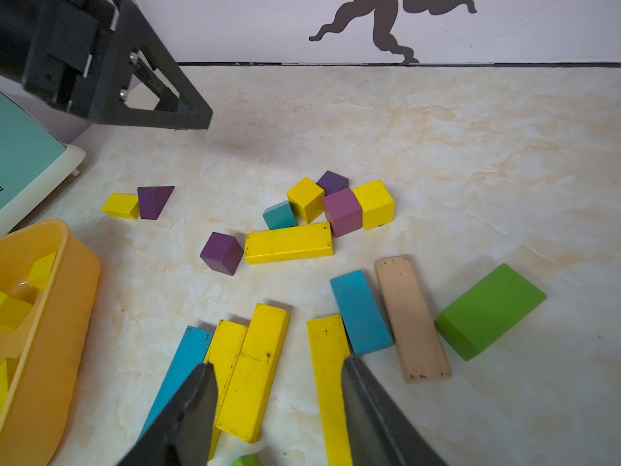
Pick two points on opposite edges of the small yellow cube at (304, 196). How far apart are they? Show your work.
Actual size ~ 3.9 cm
Edges: (295, 185), (319, 214)
Size in pixels = sqrt((319 - 295)**2 + (214 - 185)**2) = 38 px
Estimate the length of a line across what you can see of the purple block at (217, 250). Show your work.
Actual size ~ 3.9 cm
Edges: (205, 244), (239, 261)
Size in pixels = sqrt((239 - 205)**2 + (261 - 244)**2) = 38 px
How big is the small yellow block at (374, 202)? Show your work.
Actual size ~ 4.0 cm
Edges: (368, 183), (382, 224)
Size in pixels = sqrt((382 - 368)**2 + (224 - 183)**2) = 43 px
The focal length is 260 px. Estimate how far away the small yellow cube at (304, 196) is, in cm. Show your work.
Distance = focal length * actual size / size in pixels = 260 * 3.9 / 38 = 26.7 cm
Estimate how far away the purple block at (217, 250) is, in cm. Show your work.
Distance = focal length * actual size / size in pixels = 260 * 3.9 / 38 = 26.7 cm
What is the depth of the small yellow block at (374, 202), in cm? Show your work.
Distance = focal length * actual size / size in pixels = 260 * 4.0 / 43 = 24.2 cm
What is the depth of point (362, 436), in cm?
7.1
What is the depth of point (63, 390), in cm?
23.8
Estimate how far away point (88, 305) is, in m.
0.291
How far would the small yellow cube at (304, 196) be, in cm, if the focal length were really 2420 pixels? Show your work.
Distance = focal length * actual size / size in pixels = 2420 * 3.9 / 38 = 248.4 cm
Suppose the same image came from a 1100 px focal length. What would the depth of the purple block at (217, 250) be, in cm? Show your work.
Distance = focal length * actual size / size in pixels = 1100 * 3.9 / 38 = 112.9 cm
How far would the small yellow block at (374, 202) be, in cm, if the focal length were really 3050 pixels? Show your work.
Distance = focal length * actual size / size in pixels = 3050 * 4.0 / 43 = 283.7 cm
